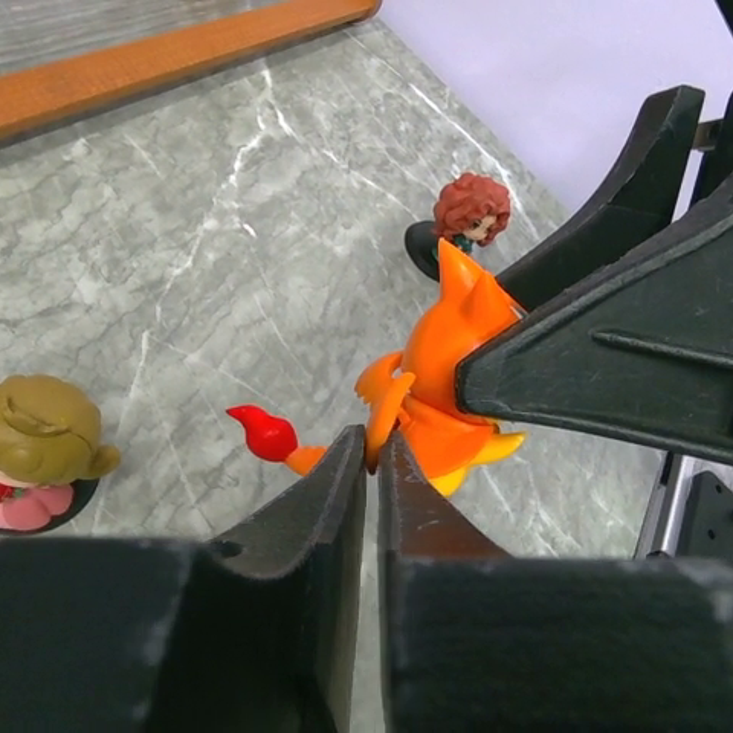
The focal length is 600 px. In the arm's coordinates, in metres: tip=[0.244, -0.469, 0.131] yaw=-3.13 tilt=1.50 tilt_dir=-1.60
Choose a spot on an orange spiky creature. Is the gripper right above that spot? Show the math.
Orange spiky creature: pixel (405, 388)
Going straight down, the gripper lands at: (234, 558)
Gap right in the picture ≈ 0.006 m
Gap up in the picture ≈ 0.015 m
Picture right, in the arm's axes = (cos(yaw), sin(yaw)) = (cos(-3.13), sin(-3.13)) = (-1.000, -0.012)
Picture up, in the arm's axes = (-sin(yaw), cos(yaw)) = (0.012, -1.000)
Move = gap right * picture right + gap up * picture up = 0.006 * (-1.000, -0.012) + 0.015 * (0.012, -1.000) = (-0.006, -0.015) m
Goal = tip + move = (0.244, -0.469) + (-0.006, -0.015) = (0.238, -0.484) m
Length of the move = sqrt((-0.006)^2 + (-0.015)^2) = 0.016 m
Lined up (within 0.02 m)? 0.016 < 0.02, so yes
